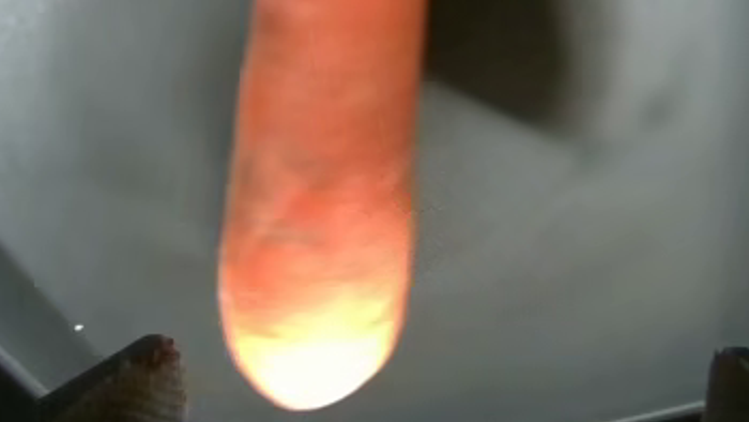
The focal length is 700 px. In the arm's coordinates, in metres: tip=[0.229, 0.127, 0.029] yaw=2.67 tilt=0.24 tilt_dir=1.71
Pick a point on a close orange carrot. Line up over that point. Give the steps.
Close orange carrot: at (313, 255)
Going straight down, the gripper lands at: (413, 188)
Error right in the picture ≈ -0.016 m
Error up in the picture ≈ 0.016 m (measured in the arm's xy plane; from this camera angle, the point appears below the landing spot)
Picture right, in the arm's axes = (cos(yaw), sin(yaw)) = (cos(2.67), sin(2.67)) = (-0.891, 0.454)
Picture up, in the arm's axes = (-sin(yaw), cos(yaw)) = (-0.454, -0.891)
Move = error right × picture right + error up × picture up = -0.016 × (-0.891, 0.454) + 0.016 × (-0.454, -0.891) = (0.007, -0.022) m
Goal = tip + move = (0.229, 0.127) + (0.007, -0.022) = (0.236, 0.105) m
Length of the move = √(0.007² + (-0.022)²) = 0.023 m
Lined up before moving (within 0.02 m)? 0.023 ≥ 0.02, so no
